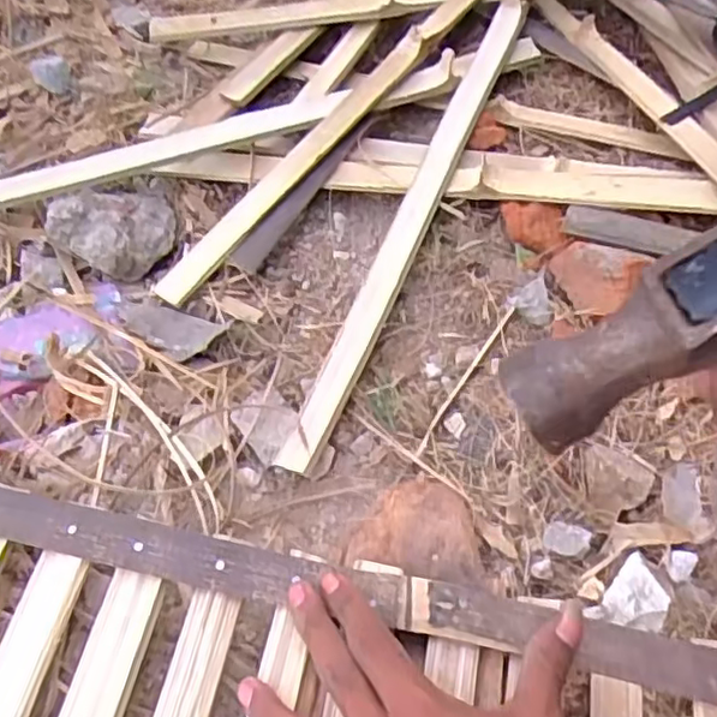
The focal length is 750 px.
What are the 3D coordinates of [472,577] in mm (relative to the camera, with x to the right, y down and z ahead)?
(61, 117, 403)

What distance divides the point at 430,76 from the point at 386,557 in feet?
1.296

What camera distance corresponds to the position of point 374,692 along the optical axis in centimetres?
33.2

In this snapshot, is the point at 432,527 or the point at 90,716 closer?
the point at 90,716

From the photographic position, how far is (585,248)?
0.527 meters

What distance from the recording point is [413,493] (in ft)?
1.425

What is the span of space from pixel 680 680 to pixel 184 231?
1.458ft

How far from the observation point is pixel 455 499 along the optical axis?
0.432 m

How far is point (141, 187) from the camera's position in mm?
615

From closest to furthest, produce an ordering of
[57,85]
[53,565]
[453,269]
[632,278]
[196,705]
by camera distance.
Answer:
[196,705], [53,565], [632,278], [453,269], [57,85]

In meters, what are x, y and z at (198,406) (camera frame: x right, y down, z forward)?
(-0.106, 0.032, 0.498)

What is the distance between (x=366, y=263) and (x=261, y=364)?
122mm

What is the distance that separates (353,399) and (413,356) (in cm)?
6.0

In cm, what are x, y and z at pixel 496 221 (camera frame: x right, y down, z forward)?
(10.3, -10.2, 55.7)

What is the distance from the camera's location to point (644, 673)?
1.181 ft

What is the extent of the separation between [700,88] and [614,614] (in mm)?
410

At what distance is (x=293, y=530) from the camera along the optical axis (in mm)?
466

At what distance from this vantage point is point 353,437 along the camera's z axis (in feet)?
1.614

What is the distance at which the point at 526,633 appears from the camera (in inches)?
14.55

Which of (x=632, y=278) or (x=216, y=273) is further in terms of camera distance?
(x=216, y=273)

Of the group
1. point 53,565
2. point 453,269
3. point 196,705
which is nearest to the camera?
point 196,705

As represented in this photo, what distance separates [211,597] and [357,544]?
0.273ft
